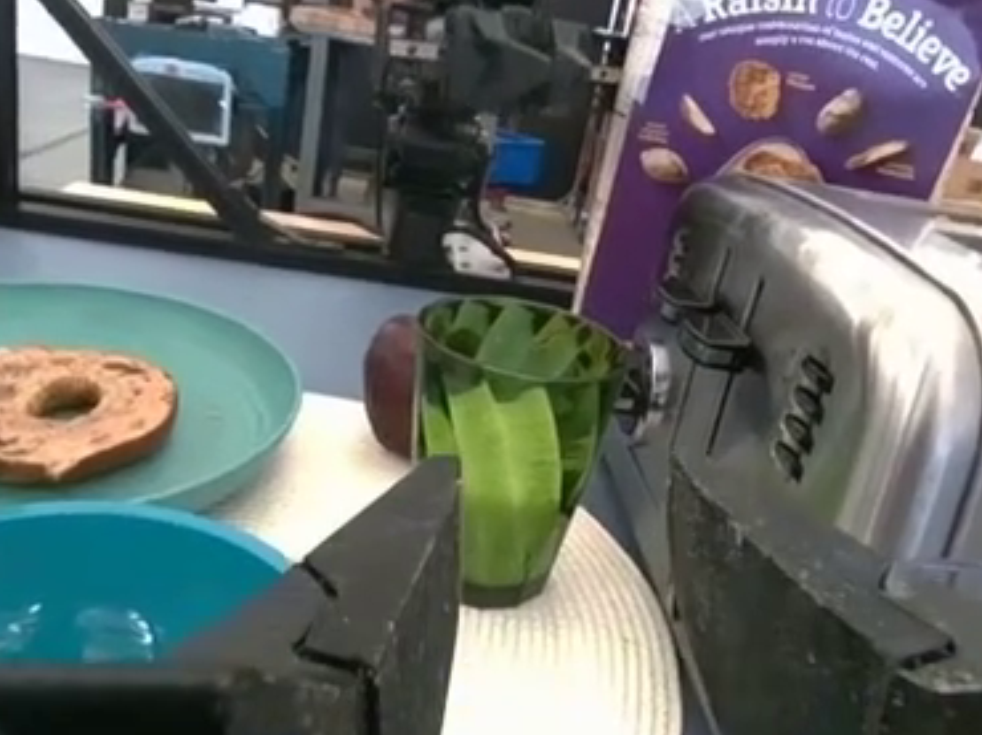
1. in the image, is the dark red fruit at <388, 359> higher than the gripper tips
Yes.
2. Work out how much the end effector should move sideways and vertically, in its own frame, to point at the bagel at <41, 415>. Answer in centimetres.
Aligning the claw with the bagel at <41, 415> in the gripper's own frame takes 21.5 centimetres left and 11.8 centimetres down.
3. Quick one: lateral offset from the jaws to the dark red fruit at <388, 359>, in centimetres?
Compared with the fingertips, the dark red fruit at <388, 359> sits off to the side by 5.7 centimetres left.
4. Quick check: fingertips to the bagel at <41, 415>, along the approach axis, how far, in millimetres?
The approach-axis offset between the TCP and the bagel at <41, 415> is 265 millimetres.
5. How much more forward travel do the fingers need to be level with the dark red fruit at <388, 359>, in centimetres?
The fingertips would draw even with the dark red fruit at <388, 359> after a forward move of 31.3 centimetres.
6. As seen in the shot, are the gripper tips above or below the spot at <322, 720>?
The gripper tips appear above the spot at <322, 720> in the shot.
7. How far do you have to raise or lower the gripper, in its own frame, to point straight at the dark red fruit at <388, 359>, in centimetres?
The gripper's vertical error to the dark red fruit at <388, 359>, expressed in its own frame, is 10.9 centimetres down.
